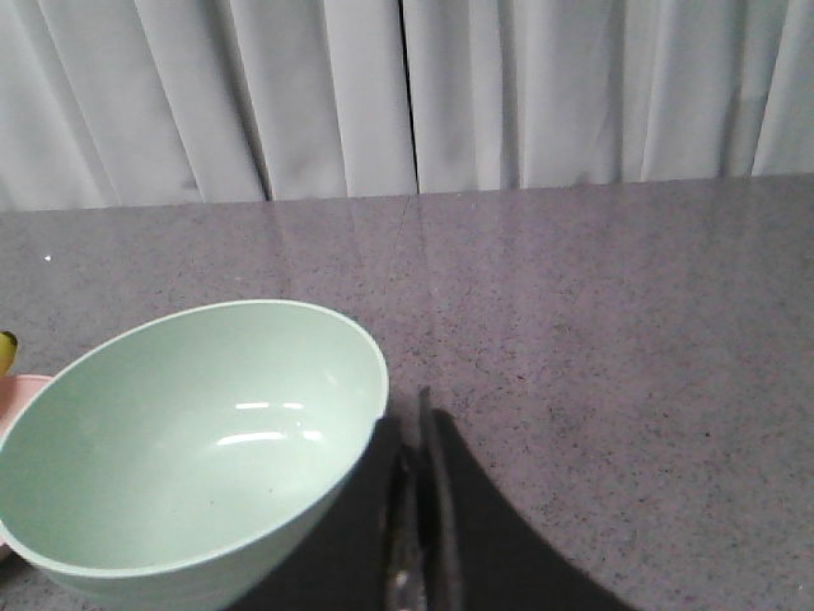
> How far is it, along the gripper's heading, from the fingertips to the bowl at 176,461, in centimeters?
23.8 centimetres
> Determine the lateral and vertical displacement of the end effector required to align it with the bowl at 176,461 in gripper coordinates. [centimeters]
left 14.9 centimetres, down 17.0 centimetres
